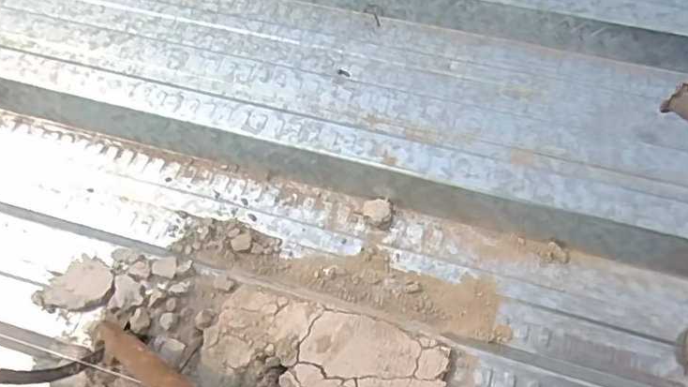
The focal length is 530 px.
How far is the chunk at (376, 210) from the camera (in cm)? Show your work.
Edge pixels: (361, 210), (392, 210)
Physical size ≈ 4.2 cm
Size in pixels = 392 - 361 = 31 px
Distance from the camera = focal length × physical size / size in pixels = 530 × 4.2 / 31 = 71.8 cm
